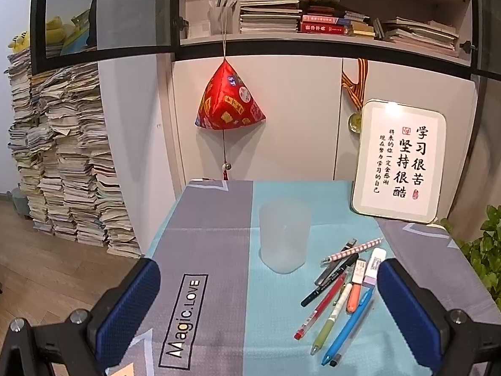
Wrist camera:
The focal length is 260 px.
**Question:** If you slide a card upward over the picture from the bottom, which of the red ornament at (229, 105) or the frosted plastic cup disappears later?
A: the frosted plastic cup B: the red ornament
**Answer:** B

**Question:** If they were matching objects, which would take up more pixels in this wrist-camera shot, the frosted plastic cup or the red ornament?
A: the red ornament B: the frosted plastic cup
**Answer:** B

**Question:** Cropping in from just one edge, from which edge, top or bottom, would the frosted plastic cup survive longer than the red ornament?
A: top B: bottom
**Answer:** A

